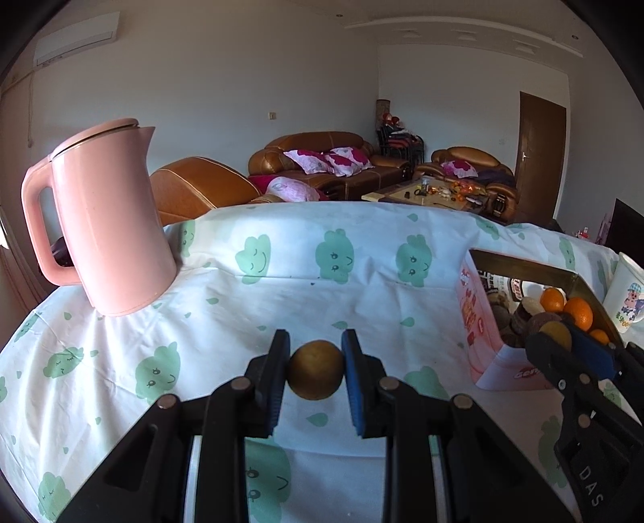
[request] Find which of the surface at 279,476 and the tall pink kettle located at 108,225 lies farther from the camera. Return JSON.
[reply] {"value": "tall pink kettle located at 108,225"}
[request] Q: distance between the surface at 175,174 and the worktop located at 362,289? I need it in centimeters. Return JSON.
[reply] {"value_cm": 115.8}
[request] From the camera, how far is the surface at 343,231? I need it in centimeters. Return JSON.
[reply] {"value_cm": 27.5}
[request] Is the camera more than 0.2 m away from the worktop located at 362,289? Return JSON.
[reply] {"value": true}
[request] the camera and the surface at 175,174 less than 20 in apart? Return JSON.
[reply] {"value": false}
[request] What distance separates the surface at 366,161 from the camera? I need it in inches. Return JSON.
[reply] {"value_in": 112.3}
